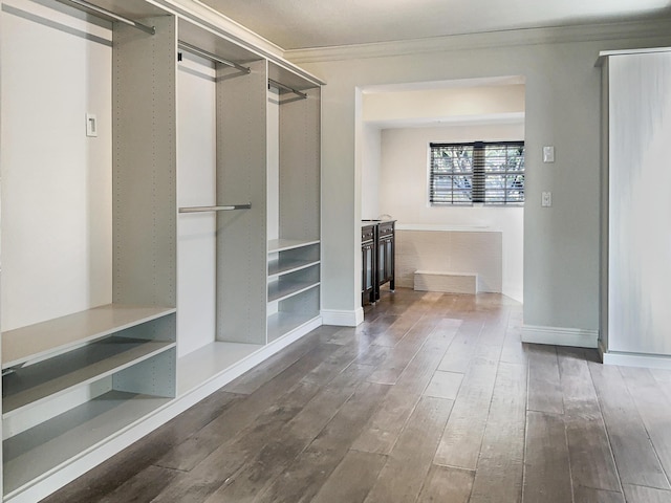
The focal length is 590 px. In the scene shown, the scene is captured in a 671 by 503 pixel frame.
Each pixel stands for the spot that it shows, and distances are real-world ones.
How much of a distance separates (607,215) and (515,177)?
12.7 ft

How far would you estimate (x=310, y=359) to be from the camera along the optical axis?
13.3ft

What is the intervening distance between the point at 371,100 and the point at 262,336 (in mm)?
4001

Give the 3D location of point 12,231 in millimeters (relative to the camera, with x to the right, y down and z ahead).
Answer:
(-1352, -85, 2459)

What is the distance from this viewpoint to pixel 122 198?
118 inches

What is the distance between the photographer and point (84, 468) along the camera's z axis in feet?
7.70

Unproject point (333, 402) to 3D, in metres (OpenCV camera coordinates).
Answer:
(-0.01, 0.83, 3.22)

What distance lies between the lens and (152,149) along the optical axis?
294cm

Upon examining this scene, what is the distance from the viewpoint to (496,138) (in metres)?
7.79

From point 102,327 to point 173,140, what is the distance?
3.20 ft

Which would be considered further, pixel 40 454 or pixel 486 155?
pixel 486 155

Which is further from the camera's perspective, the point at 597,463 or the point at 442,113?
the point at 442,113

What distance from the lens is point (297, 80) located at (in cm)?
472

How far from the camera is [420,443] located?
105 inches

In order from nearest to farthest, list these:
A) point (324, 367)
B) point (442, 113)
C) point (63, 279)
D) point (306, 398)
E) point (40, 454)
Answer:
point (40, 454)
point (63, 279)
point (306, 398)
point (324, 367)
point (442, 113)

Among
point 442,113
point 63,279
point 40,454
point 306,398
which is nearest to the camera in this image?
point 40,454

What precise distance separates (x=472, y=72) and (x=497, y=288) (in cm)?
348

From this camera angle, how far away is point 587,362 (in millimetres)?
4051

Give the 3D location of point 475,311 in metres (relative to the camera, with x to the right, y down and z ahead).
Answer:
(1.43, 0.62, 6.00)

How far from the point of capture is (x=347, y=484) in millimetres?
2289

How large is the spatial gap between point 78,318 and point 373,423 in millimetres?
1492

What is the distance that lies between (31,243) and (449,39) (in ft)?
11.4

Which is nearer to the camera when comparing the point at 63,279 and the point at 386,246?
the point at 63,279
